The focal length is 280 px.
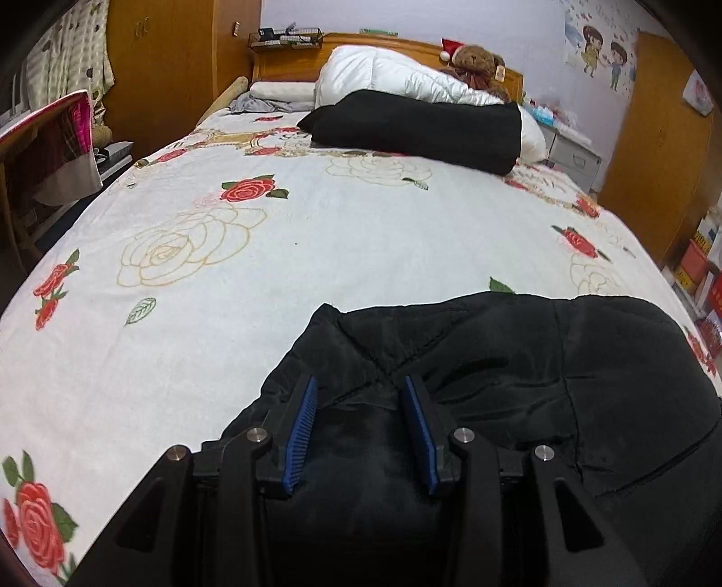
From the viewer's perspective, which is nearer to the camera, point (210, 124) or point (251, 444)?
point (251, 444)

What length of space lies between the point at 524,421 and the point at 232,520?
132 mm

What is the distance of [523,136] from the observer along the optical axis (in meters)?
0.703

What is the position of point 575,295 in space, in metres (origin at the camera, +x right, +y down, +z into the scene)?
(0.275, -0.018, 0.269)

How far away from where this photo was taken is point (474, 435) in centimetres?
7.3

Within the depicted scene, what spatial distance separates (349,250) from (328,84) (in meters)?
0.815

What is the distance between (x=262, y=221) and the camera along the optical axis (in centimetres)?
30.0

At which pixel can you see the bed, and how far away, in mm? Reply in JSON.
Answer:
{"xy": [270, 252], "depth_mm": 260}

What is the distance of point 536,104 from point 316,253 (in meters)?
1.683

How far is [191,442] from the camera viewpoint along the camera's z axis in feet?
0.432

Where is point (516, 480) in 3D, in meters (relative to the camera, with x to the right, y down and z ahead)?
(0.047, 0.050, 0.060)

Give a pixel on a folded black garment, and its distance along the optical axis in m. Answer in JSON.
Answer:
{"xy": [419, 128], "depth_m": 0.508}

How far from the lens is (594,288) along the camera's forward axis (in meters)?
0.288

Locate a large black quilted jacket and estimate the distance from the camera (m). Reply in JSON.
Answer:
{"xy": [518, 361], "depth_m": 0.133}

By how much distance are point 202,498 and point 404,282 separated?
222 millimetres

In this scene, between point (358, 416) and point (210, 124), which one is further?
point (210, 124)

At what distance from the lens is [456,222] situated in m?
0.340

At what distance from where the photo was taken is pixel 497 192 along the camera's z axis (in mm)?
465

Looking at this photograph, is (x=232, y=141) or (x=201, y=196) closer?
(x=201, y=196)

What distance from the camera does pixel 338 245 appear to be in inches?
10.85
